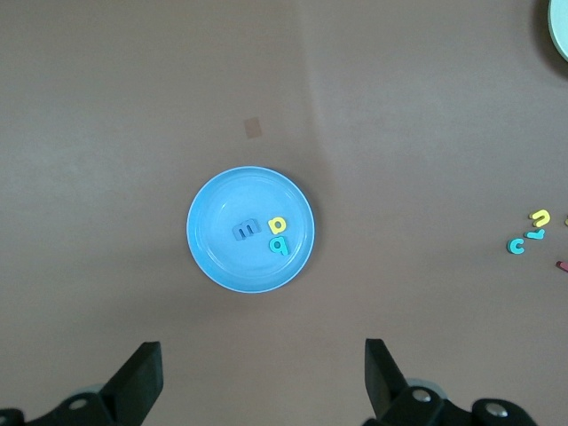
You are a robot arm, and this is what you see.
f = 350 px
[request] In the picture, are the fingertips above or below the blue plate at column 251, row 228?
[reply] Below
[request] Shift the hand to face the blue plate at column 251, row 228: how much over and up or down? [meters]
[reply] Left: 0.046 meters / up: 0.010 meters
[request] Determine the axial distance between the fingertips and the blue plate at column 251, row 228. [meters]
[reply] 0.385 meters
